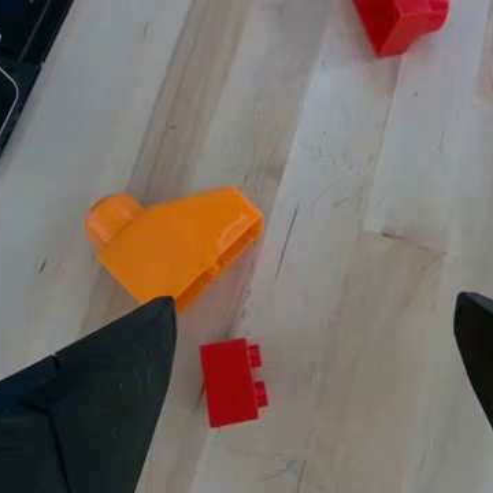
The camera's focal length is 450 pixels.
How far forward is the orange block at x=178, y=247, measured from the fingertips along where the gripper points?
Options: 3.1 in | 19.7 in | 10.7 in | 5.8 in
3.1 in
What side-to-side motion aligns the claw with the orange block at x=178, y=247?
Options: 2.2 in right | 2.2 in left
2.2 in left
